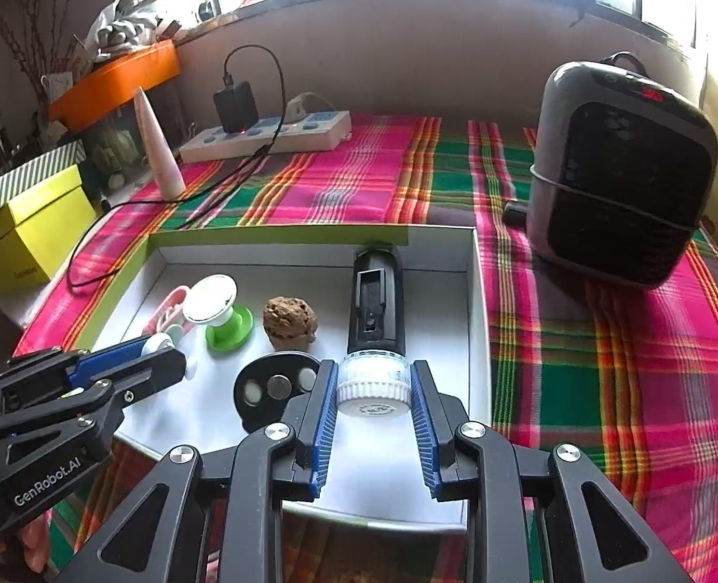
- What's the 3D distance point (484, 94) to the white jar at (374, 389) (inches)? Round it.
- Roughly 18in.
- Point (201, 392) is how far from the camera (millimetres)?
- Around 159mm.
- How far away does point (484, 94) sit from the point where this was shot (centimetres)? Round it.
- I'd estimate 38cm.
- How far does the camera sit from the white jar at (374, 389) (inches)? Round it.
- Estimated at 4in.
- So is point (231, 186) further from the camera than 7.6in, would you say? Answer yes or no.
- Yes.
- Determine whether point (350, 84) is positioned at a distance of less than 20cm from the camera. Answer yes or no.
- No.
